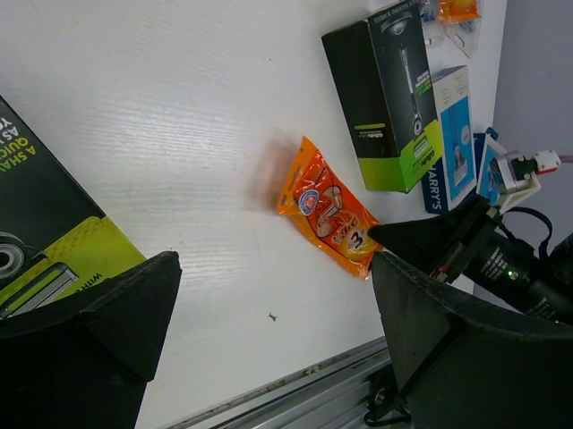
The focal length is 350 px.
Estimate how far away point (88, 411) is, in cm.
8.4
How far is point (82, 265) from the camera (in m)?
0.181
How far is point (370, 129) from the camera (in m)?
0.371
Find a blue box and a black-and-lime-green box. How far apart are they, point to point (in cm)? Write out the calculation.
Blue box: pixel (450, 180), depth ≈ 49.6 cm
Black-and-lime-green box: pixel (377, 55), depth ≈ 32.1 cm
Difference across the image ≈ 17.7 cm
Depth difference = 49.6 - 32.1 = 17.5 cm
Straight-line distance = √(difference across the image² + depth difference²) = √(17.7² + 17.5²) = 24.9 cm
